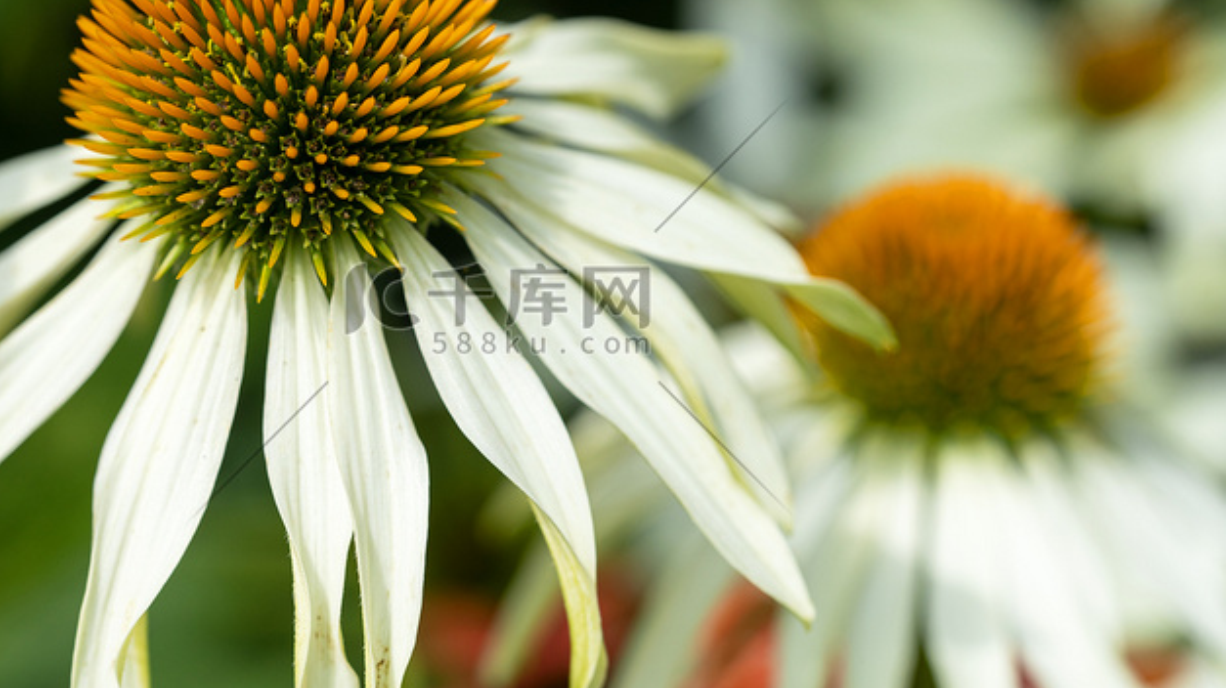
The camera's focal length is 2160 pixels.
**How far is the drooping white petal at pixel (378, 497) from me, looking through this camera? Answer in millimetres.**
156 mm.

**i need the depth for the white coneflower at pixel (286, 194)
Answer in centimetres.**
17.3 cm.

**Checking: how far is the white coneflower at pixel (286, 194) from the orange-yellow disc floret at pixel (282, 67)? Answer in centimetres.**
1.1 cm.

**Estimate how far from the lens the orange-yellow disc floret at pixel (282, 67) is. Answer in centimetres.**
17.5 cm.

